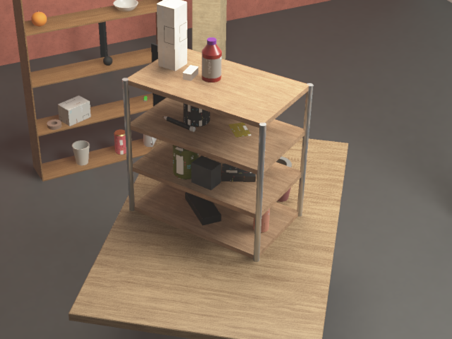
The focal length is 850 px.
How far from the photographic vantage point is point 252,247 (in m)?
2.78

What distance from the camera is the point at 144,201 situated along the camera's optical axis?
9.788 feet

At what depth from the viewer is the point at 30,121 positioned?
4.22m

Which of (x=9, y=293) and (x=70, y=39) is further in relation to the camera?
(x=70, y=39)

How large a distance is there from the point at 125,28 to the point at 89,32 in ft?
0.84

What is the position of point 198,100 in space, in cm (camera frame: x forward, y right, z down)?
(258.2, -8.3, -21.0)

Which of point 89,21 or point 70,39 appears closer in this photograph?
point 89,21

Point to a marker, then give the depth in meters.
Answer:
[180, 123], 2.762 meters

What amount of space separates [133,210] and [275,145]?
59.8 centimetres

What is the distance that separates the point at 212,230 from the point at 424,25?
3.72 metres

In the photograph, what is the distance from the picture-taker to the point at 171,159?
290.9cm

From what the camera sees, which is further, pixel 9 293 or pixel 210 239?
pixel 9 293

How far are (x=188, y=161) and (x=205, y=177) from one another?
0.08 meters

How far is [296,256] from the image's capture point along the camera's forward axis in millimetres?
2770

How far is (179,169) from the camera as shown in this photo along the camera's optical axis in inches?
109.71

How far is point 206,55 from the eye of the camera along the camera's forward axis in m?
2.63

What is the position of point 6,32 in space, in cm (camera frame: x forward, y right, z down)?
(529.5, -137.7, -85.5)

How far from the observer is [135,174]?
4.38 metres
